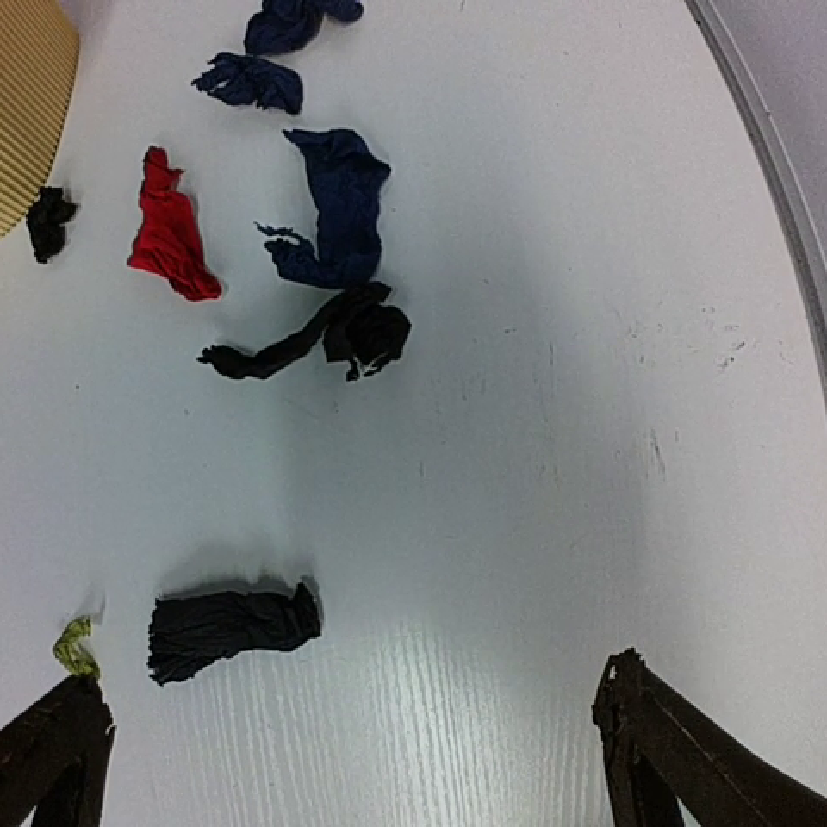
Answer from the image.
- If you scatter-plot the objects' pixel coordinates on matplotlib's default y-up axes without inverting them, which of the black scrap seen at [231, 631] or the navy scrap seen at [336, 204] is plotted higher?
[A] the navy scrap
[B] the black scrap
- B
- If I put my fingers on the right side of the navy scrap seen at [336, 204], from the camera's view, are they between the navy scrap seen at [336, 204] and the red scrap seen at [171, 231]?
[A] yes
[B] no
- B
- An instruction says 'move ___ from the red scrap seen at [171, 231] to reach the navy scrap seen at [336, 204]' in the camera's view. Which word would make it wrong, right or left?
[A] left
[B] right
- A
